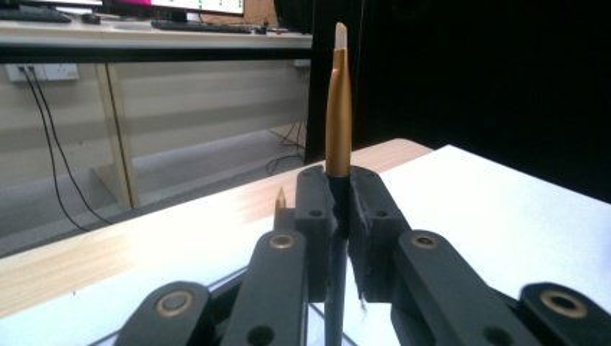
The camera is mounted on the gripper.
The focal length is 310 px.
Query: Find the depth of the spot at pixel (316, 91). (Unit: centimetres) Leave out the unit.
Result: 134.3
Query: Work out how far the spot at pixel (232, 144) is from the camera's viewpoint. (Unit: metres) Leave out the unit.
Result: 2.012
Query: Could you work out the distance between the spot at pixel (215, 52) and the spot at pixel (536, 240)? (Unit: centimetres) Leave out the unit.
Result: 92.6
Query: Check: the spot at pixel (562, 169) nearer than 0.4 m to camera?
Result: No
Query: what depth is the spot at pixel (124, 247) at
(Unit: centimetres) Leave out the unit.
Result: 30.1
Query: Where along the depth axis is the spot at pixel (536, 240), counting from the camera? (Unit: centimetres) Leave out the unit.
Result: 35.6
